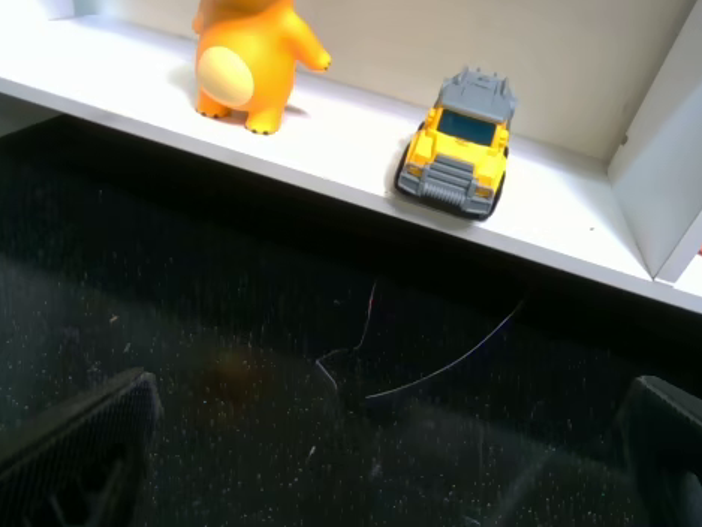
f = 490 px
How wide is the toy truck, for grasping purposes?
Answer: The toy truck has a width of 5.1 cm.
